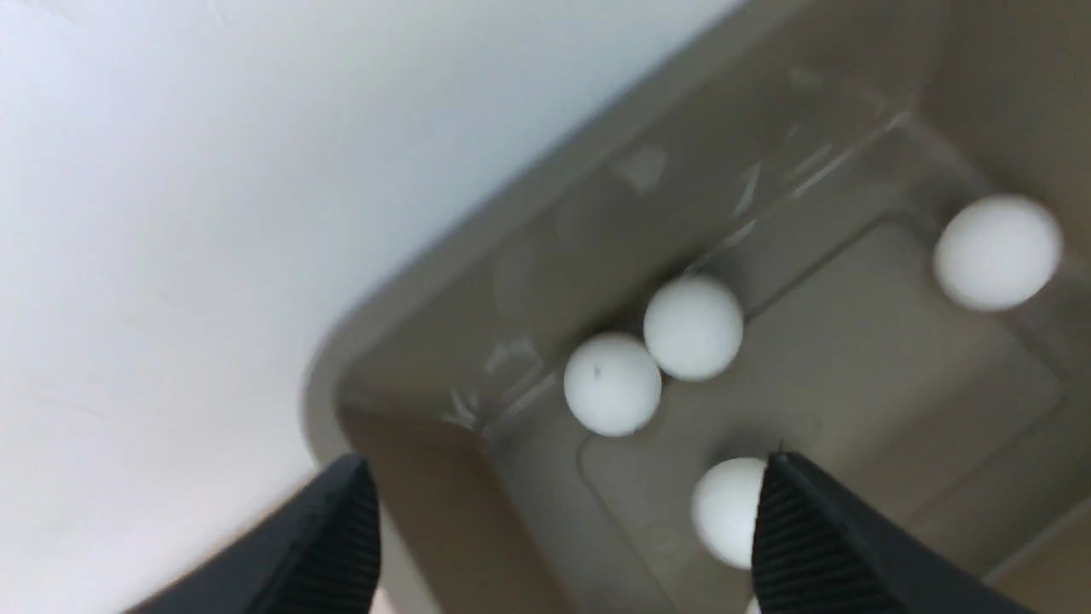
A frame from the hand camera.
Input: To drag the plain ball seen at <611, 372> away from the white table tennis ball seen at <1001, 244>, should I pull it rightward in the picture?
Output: no
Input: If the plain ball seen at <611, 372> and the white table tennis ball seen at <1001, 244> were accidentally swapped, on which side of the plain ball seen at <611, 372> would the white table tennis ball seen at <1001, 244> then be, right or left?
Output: left
